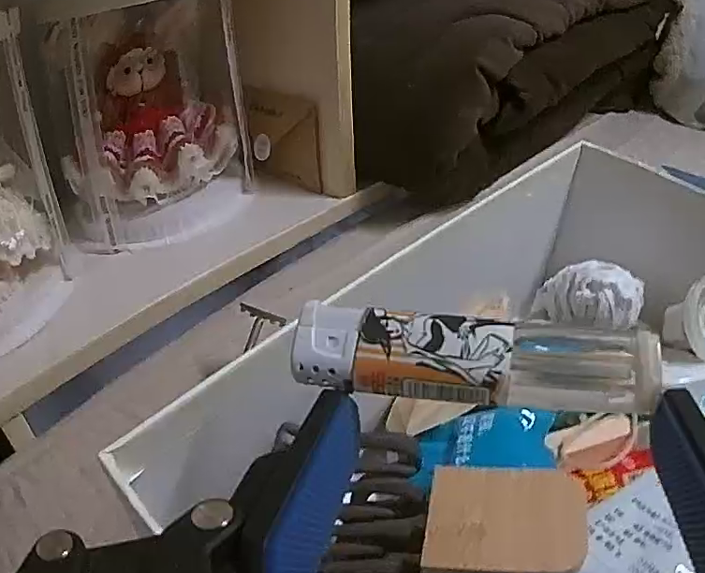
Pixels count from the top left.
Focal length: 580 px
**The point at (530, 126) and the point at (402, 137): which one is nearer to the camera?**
The point at (402, 137)

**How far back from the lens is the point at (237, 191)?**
51.9 cm

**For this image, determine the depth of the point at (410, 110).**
47.6 cm

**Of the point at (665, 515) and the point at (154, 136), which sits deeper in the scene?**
The point at (154, 136)

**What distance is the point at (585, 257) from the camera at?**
34.3 cm

